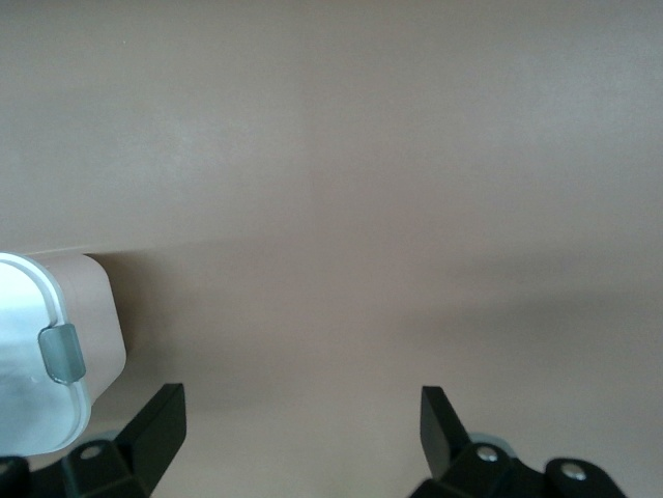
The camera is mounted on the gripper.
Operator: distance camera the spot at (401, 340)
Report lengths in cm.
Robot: About 58.0 cm.
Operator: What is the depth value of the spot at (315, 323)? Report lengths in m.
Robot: That's 0.579 m.
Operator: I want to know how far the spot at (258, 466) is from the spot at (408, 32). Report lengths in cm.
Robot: About 66.1 cm.
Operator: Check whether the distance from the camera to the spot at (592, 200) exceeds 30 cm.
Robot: Yes.
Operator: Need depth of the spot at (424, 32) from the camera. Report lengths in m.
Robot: The camera is 0.511 m from the spot at (424, 32).
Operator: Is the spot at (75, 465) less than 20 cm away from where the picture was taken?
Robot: Yes.
